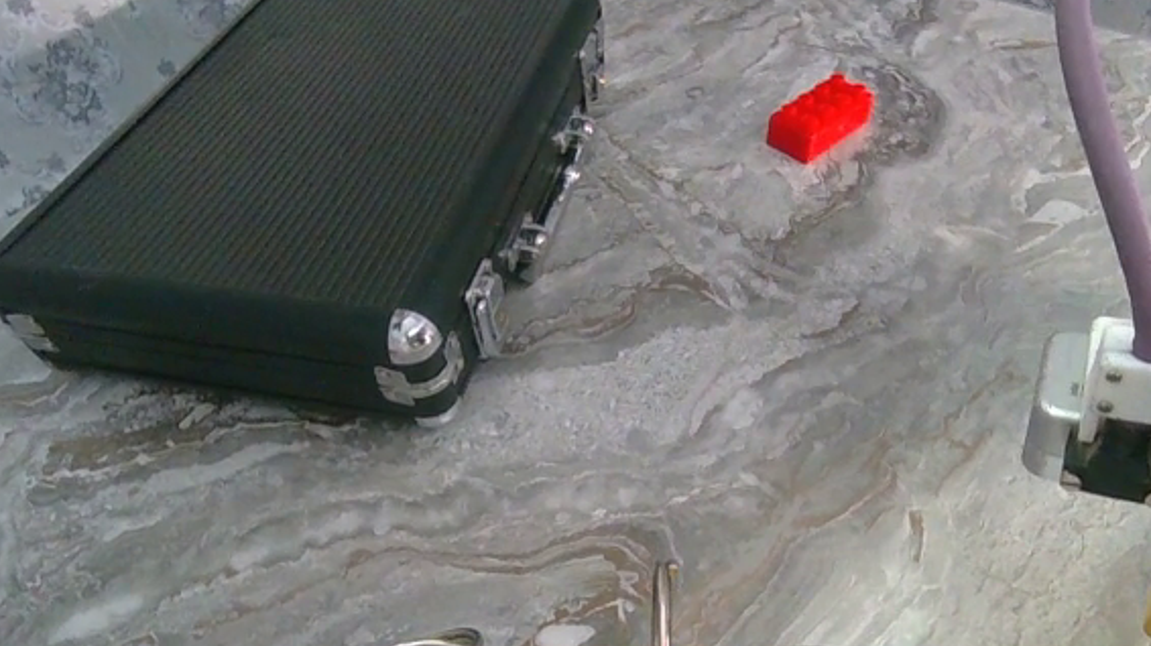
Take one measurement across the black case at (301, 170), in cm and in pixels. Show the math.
Physical size ≈ 22.1 cm
Opposite edges: (108, 140), (562, 212)
Apparent size = √((562 − 108)² + (212 − 140)²) = 460 px
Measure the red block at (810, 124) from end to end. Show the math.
Physical size ≈ 6.9 cm
Opposite edges: (775, 147), (868, 89)
Apparent size = √((868 − 775)² + (147 − 89)²) = 110 px
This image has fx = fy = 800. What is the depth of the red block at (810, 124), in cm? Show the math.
Distance = focal length × physical size ÷ apparent size = 800 × 6.9 ÷ 110 = 50.2 cm
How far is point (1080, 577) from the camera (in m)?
0.313
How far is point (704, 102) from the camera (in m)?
0.515
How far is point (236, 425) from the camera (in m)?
0.359
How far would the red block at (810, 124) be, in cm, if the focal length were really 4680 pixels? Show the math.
Distance = focal length × physical size ÷ apparent size = 4680 × 6.9 ÷ 110 = 293.6 cm
